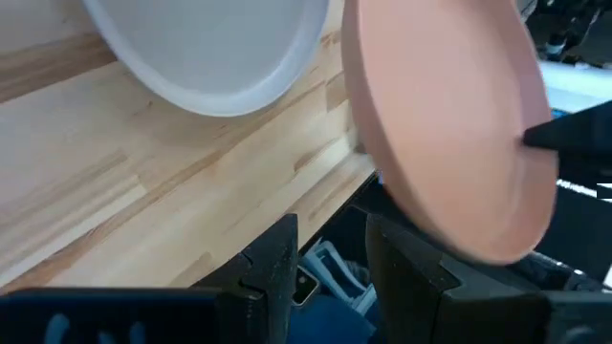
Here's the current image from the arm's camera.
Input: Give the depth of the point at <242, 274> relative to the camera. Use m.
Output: That's 0.06 m.
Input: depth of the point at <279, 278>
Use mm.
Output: I'd say 66 mm.
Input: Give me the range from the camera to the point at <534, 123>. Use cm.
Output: 22 cm, roughly.
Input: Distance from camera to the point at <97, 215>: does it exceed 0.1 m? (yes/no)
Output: Yes
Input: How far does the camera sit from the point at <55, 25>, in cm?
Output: Roughly 15 cm from the viewpoint.
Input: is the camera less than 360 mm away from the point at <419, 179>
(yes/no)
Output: Yes
